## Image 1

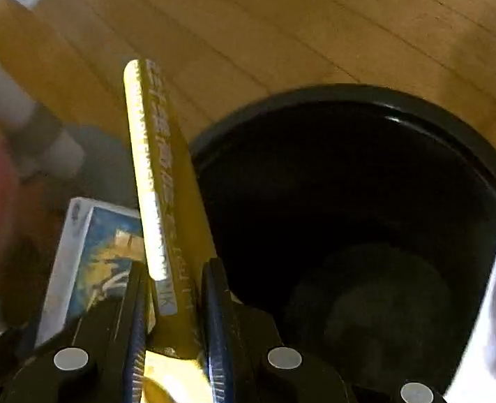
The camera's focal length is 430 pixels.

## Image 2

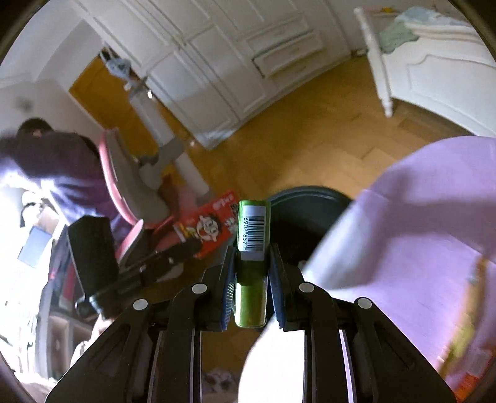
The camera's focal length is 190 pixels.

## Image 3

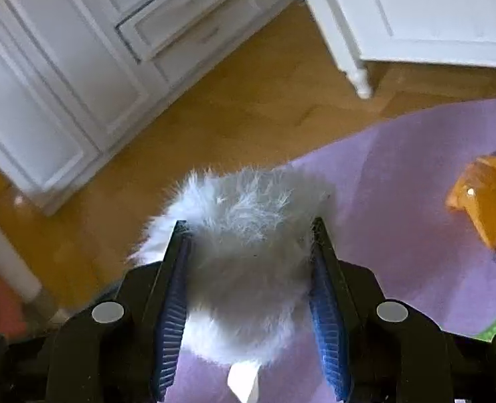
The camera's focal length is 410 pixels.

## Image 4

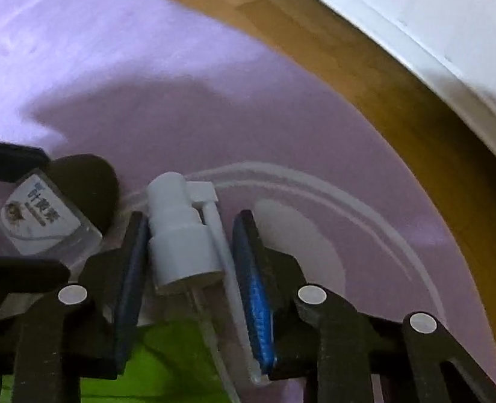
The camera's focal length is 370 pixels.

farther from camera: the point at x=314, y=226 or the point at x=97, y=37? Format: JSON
{"value": "point at x=97, y=37"}

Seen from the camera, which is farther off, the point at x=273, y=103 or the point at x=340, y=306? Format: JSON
{"value": "point at x=273, y=103"}

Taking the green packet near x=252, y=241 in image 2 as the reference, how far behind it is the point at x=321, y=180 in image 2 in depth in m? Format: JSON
{"value_m": 0.751}

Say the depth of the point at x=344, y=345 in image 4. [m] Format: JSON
{"value_m": 0.071}

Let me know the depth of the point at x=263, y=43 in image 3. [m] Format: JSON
{"value_m": 2.284}

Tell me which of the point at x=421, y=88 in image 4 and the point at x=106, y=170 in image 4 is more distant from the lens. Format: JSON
{"value": "point at x=421, y=88 in image 4"}

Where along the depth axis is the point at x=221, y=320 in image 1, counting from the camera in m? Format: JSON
{"value_m": 0.091}

